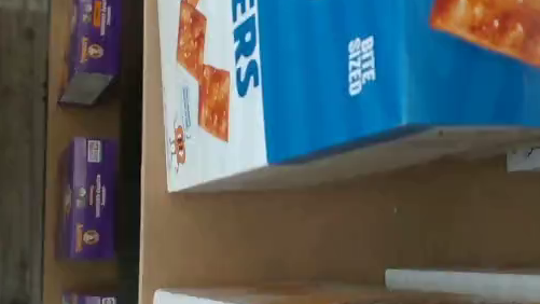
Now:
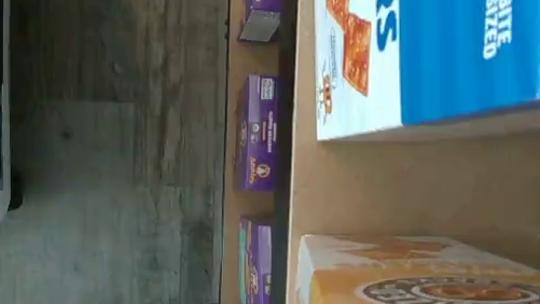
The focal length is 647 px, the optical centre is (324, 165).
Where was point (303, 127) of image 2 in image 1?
[152, 179]
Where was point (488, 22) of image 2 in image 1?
[352, 64]
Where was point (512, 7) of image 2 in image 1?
[374, 49]
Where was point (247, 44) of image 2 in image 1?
[68, 108]
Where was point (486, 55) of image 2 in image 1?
[352, 92]
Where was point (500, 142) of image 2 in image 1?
[341, 190]
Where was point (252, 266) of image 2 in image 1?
out of view
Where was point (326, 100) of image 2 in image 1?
[178, 151]
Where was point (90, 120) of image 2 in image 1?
out of view
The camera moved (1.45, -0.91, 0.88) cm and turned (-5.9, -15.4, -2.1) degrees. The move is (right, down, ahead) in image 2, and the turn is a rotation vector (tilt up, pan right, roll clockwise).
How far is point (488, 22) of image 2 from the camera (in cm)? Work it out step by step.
Match in image 1: (352, 64)
Lens distortion: small
Without the rotation = (352, 64) rotated by (5.9, 15.4, 2.1) degrees = (541, -9)
Disparity in x = 541 - 488 = 53 px
Pixels from centre = 541 - 324 = 217 px
Depth = (focal length * move right - pixels from centre * move ahead) / disparity = (647 * 1.45 - 217 * 0.88) / 53 = (938.15 - 190.96) / 53 = 747.19 / 53 = 14.1 cm
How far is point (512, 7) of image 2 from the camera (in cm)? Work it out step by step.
Match in image 1: (374, 49)
Lens distortion: small
Without the rotation = (374, 49) rotated by (5.9, 15.4, 2.1) degrees = (567, -26)
Disparity in x = 567 - 512 = 55 px
Pixels from centre = 567 - 324 = 243 px
Depth = (focal length * move right - pixels from centre * move ahead) / disparity = (647 * 1.45 - 243 * 0.88) / 55 = (938.15 - 213.84) / 55 = 724.31 / 55 = 13.2 cm
